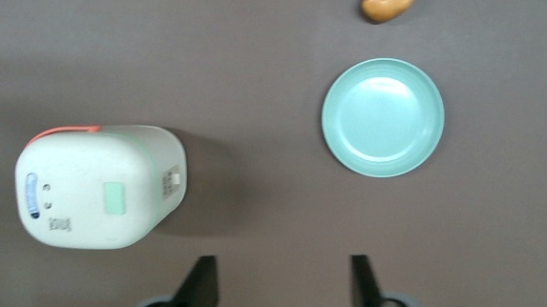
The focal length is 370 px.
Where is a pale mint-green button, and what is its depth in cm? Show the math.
Location: (113, 189)
Opposite edges: (114, 182), (114, 214)
Size in the image = 214 - 182 = 32 px
Actual size ≈ 4.4 cm
Depth = focal length * actual size / size in the image = 370 * 4.4 / 32 = 50.9 cm
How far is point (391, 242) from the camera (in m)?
0.659
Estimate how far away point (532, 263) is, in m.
0.650
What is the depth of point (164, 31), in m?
0.630
